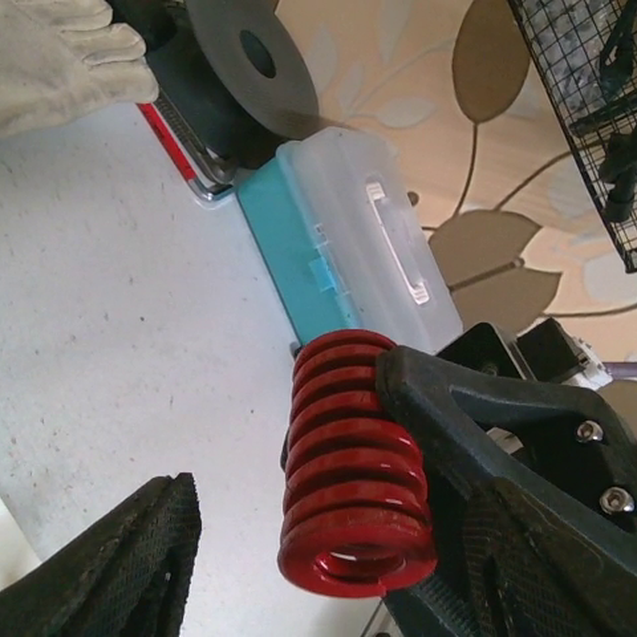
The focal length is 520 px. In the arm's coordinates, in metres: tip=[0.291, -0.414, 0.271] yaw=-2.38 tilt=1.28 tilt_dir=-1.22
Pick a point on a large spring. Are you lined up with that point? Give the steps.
Large spring: pixel (357, 534)
Where the gripper would land, going straight down: (338, 506)
Gap right in the picture ~ -0.003 m
Gap up in the picture ~ -0.006 m
Picture right, in the arm's axes = (cos(yaw), sin(yaw)) = (cos(-2.38), sin(-2.38)) = (-0.724, -0.690)
Picture up, in the arm's axes = (-sin(yaw), cos(yaw)) = (0.690, -0.724)
Move = gap right * picture right + gap up * picture up = -0.003 * (-0.724, -0.690) + (-0.006) * (0.690, -0.724) = (-0.002, 0.006) m
Goal = tip + move = (0.291, -0.414) + (-0.002, 0.006) = (0.289, -0.408) m
Distance to move = sqrt((-0.002)**2 + 0.006**2) = 0.006 m
Lined up (within 0.02 m)? 0.006 < 0.02, so yes
